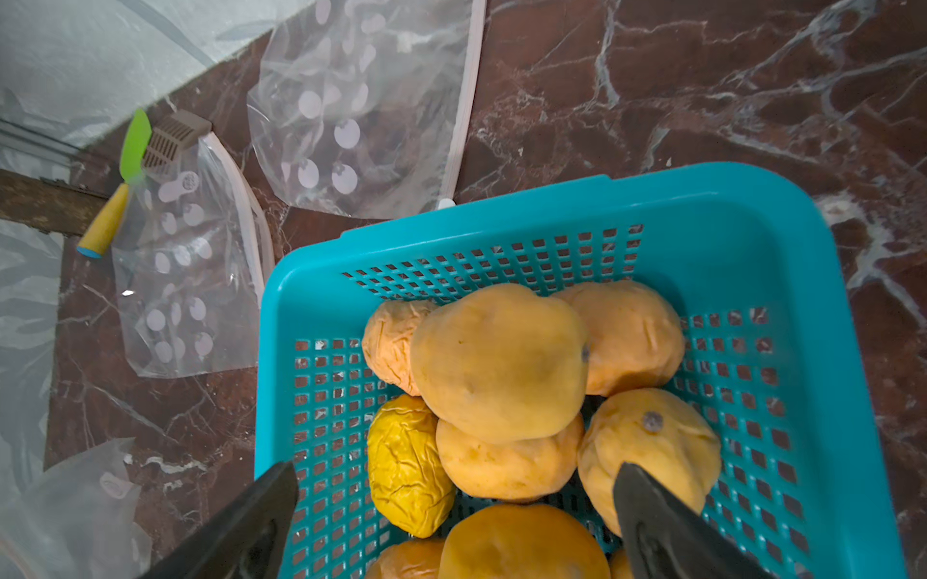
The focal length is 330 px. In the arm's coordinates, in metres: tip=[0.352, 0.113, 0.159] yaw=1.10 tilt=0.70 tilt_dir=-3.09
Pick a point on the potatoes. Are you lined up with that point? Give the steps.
Potatoes: at (502, 362)
Where the gripper would land if lowered vertically: (499, 432)
Gap right in the image: about 0.002 m
Gap up in the image: about 0.028 m
Image right, in the arm's axes = (cos(yaw), sin(yaw)) = (cos(1.10), sin(1.10)) = (0.454, 0.891)
Image up, in the arm's axes = (-sin(yaw), cos(yaw)) = (-0.891, 0.454)
Move = gap right * image right + gap up * image up = 0.002 * (0.454, 0.891) + 0.028 * (-0.891, 0.454) = (-0.024, 0.014) m
New position = tip + move = (0.352, 0.113) + (-0.024, 0.014) = (0.328, 0.127) m
Length of the move = sqrt((-0.024)^2 + 0.014^2) = 0.028 m
Lined up (within 0.02 m)? 0.028 >= 0.02, so no
